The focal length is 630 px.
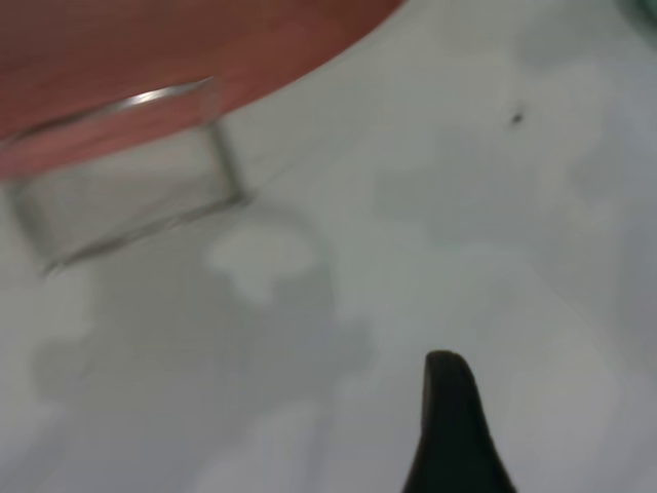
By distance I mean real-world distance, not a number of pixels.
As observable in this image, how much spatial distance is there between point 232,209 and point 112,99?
2.76 inches

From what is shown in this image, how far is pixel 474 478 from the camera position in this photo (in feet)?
0.278

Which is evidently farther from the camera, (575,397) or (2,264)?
(575,397)

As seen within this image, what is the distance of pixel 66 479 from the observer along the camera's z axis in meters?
0.275

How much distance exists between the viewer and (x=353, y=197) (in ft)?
1.019

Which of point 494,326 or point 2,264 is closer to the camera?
point 2,264

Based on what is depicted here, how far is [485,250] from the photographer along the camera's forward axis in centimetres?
33.0

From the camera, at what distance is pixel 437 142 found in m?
0.321

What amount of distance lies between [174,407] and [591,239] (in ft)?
0.762

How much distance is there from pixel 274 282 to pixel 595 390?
19.0cm

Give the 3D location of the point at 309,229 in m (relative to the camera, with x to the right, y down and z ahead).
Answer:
(-0.013, -0.012, 0.305)

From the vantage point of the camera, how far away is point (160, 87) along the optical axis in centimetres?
26.0

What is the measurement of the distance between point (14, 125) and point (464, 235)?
21.1cm

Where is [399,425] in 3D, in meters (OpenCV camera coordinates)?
(0.033, 0.088, 0.322)

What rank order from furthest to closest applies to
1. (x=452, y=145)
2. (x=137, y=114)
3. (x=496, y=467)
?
(x=452, y=145) > (x=137, y=114) > (x=496, y=467)

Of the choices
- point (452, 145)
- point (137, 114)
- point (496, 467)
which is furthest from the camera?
point (452, 145)

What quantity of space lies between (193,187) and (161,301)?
2.12 inches

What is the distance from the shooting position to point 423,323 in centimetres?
32.3

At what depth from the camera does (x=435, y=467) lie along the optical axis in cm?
8.7

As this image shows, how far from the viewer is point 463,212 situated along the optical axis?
0.326 m

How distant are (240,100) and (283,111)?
2.4cm

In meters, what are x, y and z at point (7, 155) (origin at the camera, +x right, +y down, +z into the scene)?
(-0.128, -0.038, 0.248)

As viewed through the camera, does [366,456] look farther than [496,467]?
Yes
